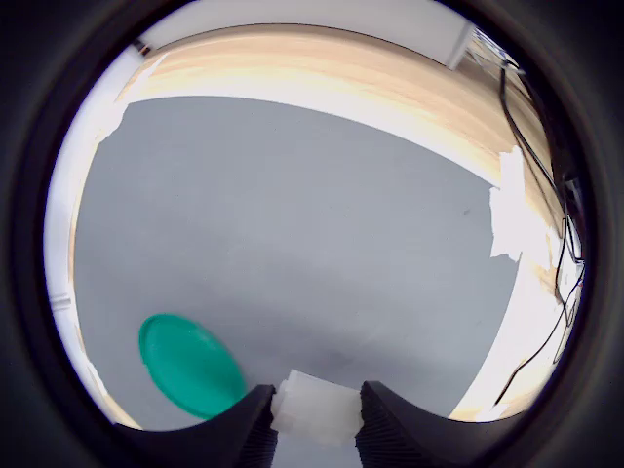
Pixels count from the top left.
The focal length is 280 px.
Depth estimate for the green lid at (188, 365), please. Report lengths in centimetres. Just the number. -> 13.8
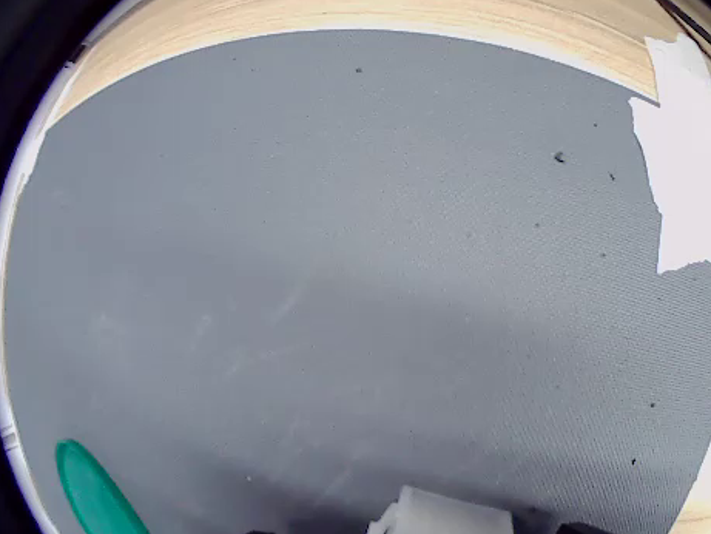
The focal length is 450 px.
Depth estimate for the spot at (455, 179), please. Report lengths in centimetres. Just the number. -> 8.3
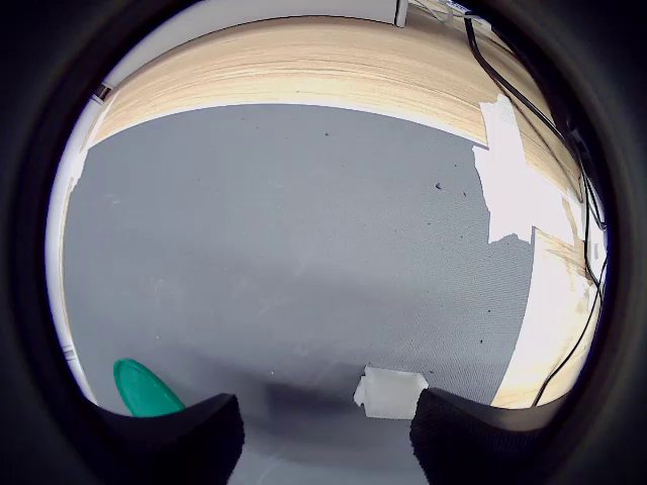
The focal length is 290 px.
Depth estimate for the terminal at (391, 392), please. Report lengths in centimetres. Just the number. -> 9.9
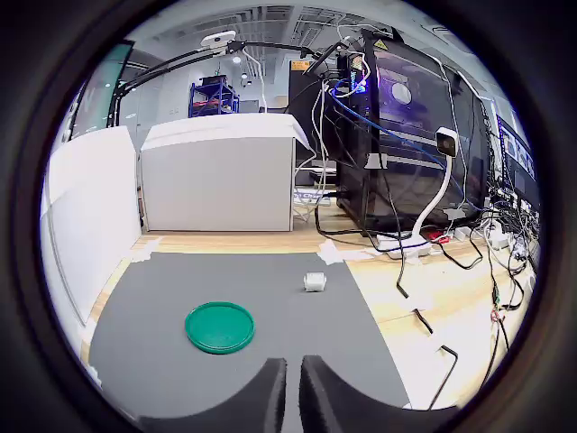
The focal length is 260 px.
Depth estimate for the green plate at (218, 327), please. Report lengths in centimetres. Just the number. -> 26.2
